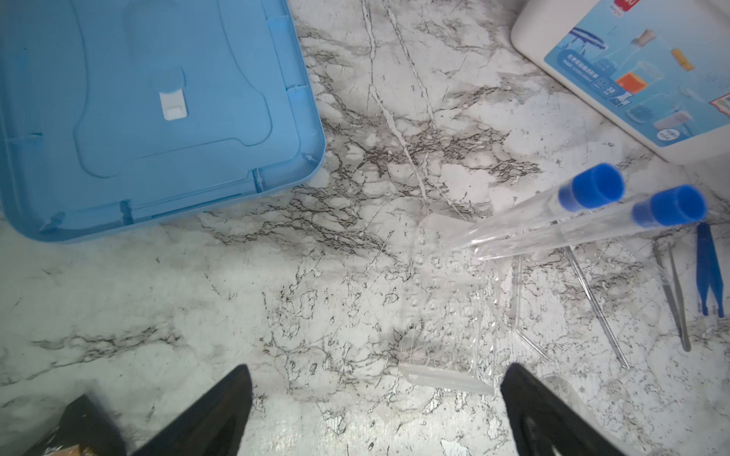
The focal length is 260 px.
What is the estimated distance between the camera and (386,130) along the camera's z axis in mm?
270

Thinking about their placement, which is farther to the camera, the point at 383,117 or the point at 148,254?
the point at 383,117

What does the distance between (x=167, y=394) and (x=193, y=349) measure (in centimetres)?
3.5

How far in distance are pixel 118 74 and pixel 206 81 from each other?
0.070m

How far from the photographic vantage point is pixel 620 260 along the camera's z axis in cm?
29.6

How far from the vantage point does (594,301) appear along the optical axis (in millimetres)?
277

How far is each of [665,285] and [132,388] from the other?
0.548 meters

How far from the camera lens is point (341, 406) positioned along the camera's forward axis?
222mm

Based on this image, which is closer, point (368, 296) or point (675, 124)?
point (368, 296)

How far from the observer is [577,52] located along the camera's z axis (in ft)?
0.909

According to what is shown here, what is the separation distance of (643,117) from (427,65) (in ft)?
0.841

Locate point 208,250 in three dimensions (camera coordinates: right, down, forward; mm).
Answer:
(-147, 14, 223)

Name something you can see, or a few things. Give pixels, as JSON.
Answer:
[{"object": "clear rack", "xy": [446, 308]}]

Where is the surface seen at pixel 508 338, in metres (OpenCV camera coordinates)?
(0.134, 0.098, 0.258)

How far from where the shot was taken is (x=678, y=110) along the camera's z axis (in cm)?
27.1

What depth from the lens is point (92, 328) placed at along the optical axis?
200mm

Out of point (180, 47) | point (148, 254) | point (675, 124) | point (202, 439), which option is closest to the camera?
point (202, 439)

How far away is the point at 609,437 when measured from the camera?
0.854 feet
